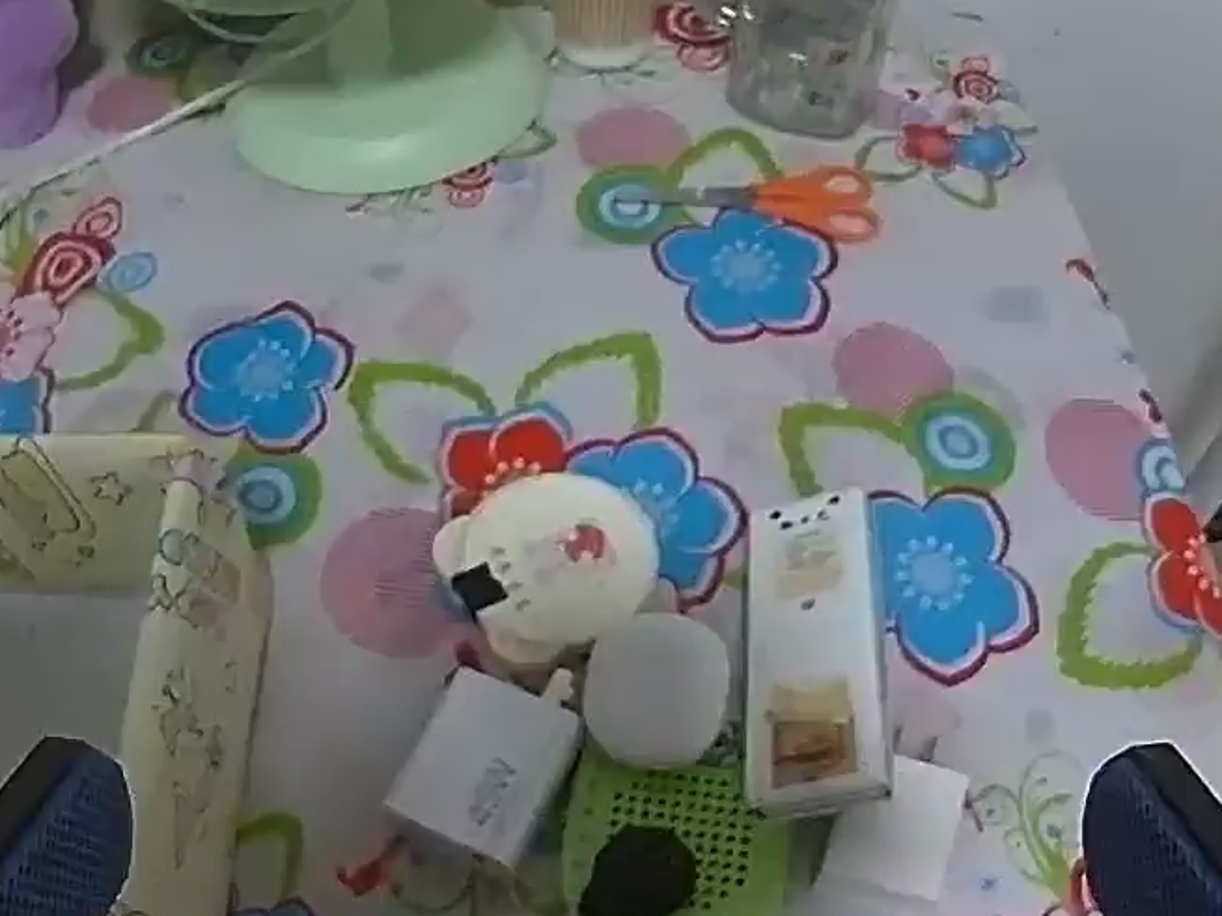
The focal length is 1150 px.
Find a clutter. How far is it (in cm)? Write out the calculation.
Position in the image: (672, 717)
Edge pixels: (581, 683), (731, 696)
Size in the image = √((731 − 581)² + (696 − 683)²) = 151 px
True size ≈ 5.0 cm
Depth = focal length × true size ÷ size in the image = 1150 × 5.0 ÷ 151 = 38.1 cm
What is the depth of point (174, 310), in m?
0.506
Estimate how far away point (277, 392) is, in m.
0.475
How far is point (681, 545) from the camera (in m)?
0.432
